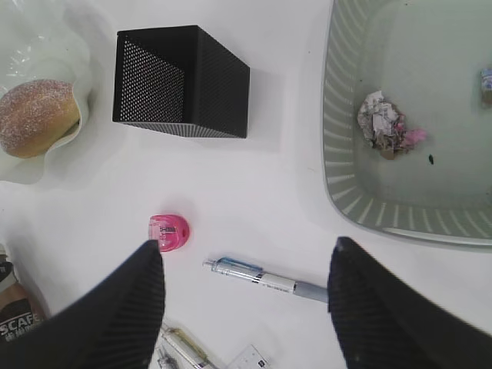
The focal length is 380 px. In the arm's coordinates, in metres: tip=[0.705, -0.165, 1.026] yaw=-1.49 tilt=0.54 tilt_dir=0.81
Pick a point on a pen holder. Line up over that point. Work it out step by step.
Pen holder: pixel (181, 84)
Where the gripper would land: (336, 190)
Error right in the picture ≈ -0.154 m
Error up in the picture ≈ 0.105 m
Picture right, in the arm's axes = (cos(yaw), sin(yaw)) = (cos(-1.49), sin(-1.49)) = (0.081, -0.997)
Picture up, in the arm's axes = (-sin(yaw), cos(yaw)) = (0.997, 0.081)
Move = error right × picture right + error up × picture up = -0.154 × (0.081, -0.997) + 0.105 × (0.997, 0.081) = (0.092, 0.162) m
Target = tip + move = (0.705, -0.165) + (0.092, 0.162) = (0.797, -0.003) m
Length of the move = √(0.092² + 0.162²) = 0.186 m
Lined up before moving (within 0.02 m)? 0.186 ≥ 0.02, so no
